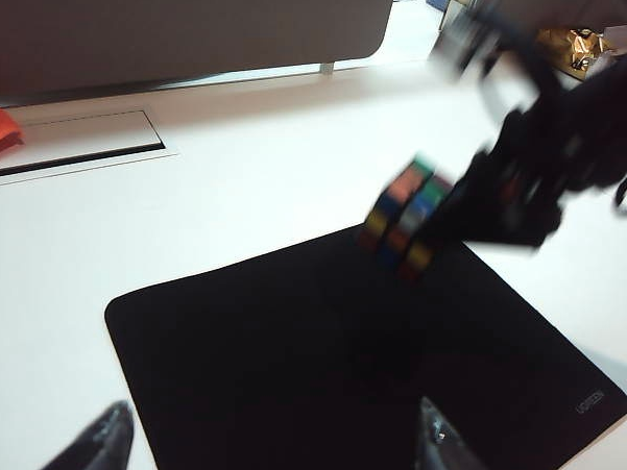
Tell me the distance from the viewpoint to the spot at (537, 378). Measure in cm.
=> approx. 41.2 cm
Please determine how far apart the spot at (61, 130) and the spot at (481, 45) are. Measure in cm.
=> approx. 50.0 cm
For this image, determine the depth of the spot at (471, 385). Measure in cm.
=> approx. 39.8 cm
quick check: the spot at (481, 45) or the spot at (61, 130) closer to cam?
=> the spot at (481, 45)
